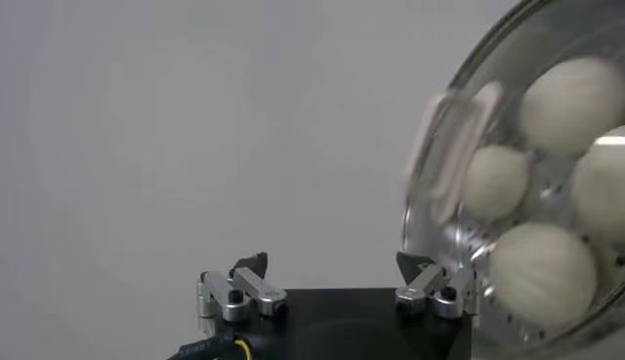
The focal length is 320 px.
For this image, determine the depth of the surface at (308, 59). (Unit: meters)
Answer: 0.566 meters
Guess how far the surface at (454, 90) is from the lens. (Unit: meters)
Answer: 0.361 meters
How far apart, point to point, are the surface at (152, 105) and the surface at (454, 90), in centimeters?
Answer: 47.2 centimeters
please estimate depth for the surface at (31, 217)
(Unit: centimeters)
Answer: 54.2 centimeters
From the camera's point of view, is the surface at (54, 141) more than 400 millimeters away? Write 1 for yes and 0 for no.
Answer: 1
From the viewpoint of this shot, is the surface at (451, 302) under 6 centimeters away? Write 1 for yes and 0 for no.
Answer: 0
